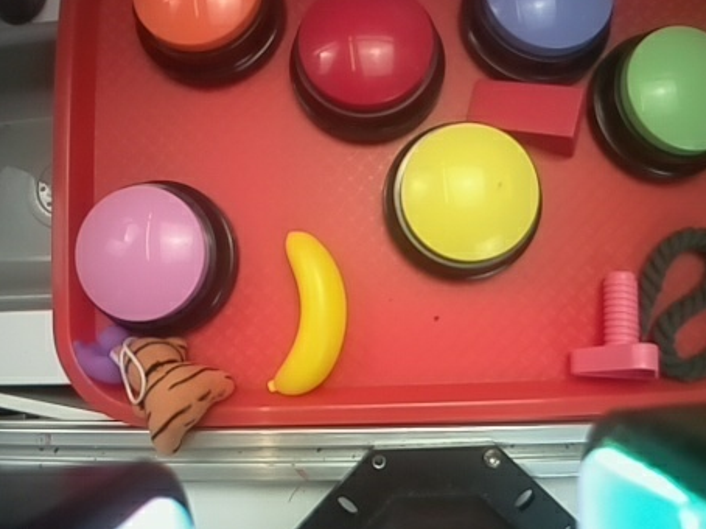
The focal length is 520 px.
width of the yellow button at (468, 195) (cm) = 8
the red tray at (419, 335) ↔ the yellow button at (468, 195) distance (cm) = 8
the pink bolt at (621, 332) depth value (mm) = 279
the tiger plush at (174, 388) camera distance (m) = 0.25
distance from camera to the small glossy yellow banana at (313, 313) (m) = 0.27
